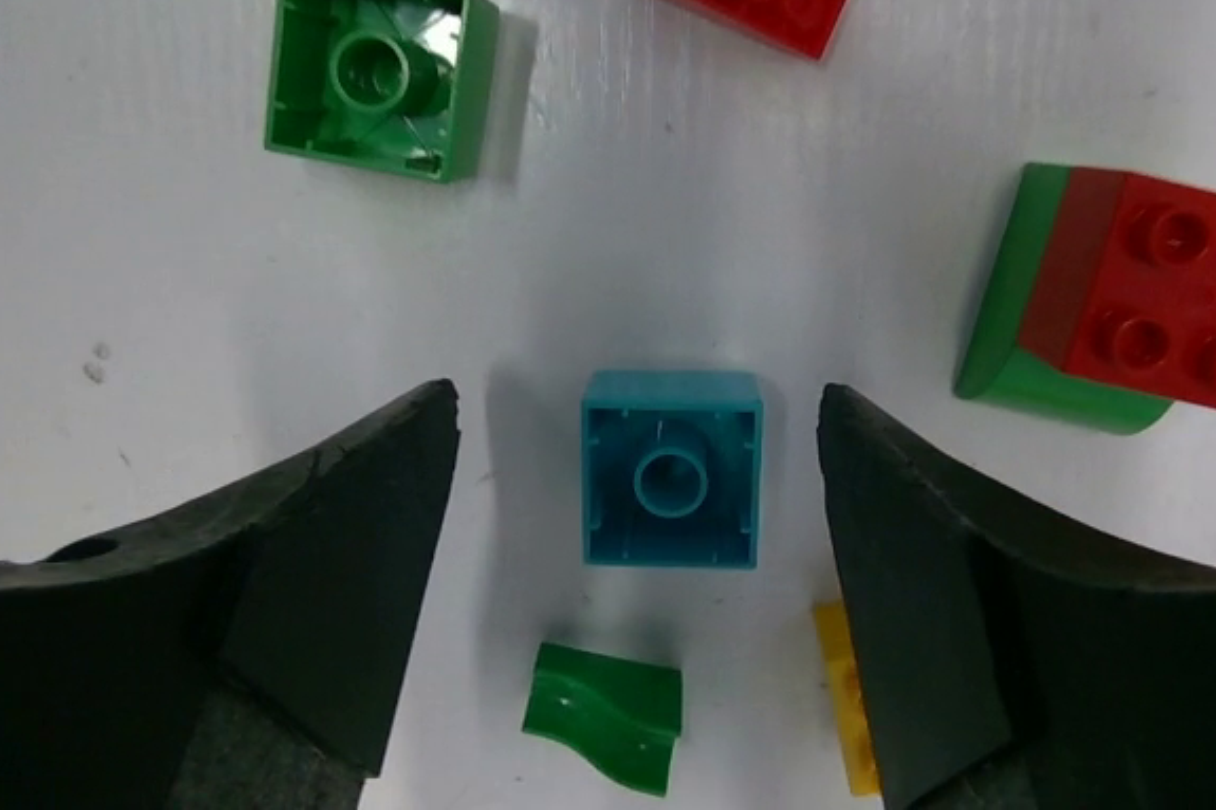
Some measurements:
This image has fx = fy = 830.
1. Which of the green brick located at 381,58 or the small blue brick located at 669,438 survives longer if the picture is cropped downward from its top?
The small blue brick.
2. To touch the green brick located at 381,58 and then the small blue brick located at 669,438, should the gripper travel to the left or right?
Right.
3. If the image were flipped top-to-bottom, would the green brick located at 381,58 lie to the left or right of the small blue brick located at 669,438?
Left.
